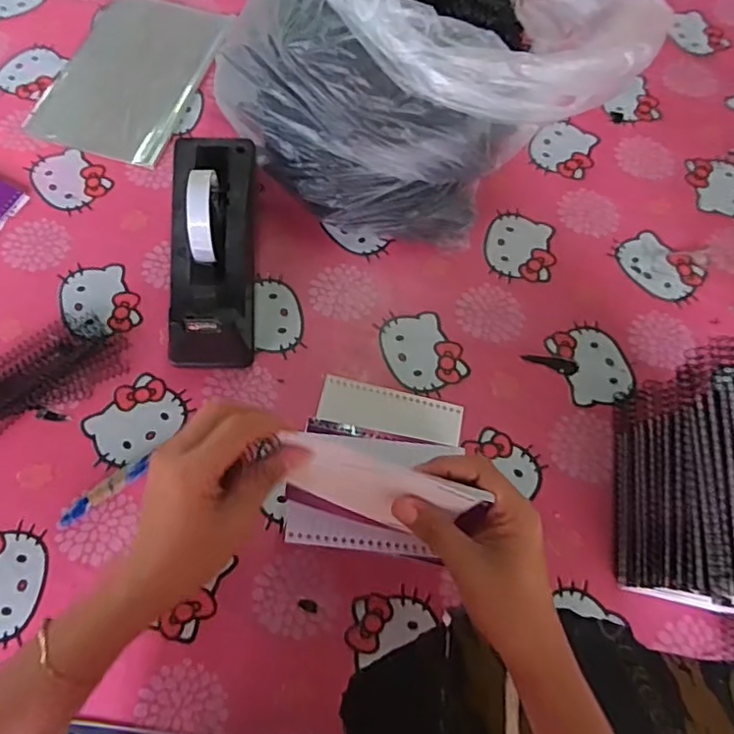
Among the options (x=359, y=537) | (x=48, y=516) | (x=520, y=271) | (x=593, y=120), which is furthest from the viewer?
(x=593, y=120)

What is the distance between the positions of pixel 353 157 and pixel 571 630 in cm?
45.2

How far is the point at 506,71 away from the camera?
0.51 meters

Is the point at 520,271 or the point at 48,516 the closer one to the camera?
the point at 48,516

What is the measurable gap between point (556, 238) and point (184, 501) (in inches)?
19.71

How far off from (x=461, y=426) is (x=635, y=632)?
0.21m

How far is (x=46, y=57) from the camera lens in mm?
692

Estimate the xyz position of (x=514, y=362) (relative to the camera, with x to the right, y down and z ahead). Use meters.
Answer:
(0.142, -0.008, 0.610)

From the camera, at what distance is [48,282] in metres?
0.59

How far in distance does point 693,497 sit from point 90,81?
746mm

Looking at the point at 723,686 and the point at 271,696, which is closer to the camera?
the point at 271,696

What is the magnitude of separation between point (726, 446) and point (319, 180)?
39.4cm

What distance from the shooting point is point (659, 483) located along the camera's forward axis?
1.633ft

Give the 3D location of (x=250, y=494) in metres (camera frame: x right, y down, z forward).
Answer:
(-0.072, 0.076, 0.370)

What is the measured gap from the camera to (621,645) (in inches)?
20.97

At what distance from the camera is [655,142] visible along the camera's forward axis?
2.431ft

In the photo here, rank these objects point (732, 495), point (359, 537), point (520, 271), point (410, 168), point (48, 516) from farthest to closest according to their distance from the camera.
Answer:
point (520, 271) → point (410, 168) → point (48, 516) → point (359, 537) → point (732, 495)

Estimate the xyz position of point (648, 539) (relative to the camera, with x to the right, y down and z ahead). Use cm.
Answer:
(21.4, 13.1, 50.2)

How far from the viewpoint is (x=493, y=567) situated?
38.9cm

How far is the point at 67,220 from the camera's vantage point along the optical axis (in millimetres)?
614

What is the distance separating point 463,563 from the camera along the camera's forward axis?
0.39 meters

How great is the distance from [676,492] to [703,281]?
29.0cm

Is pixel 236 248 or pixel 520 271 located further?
pixel 520 271
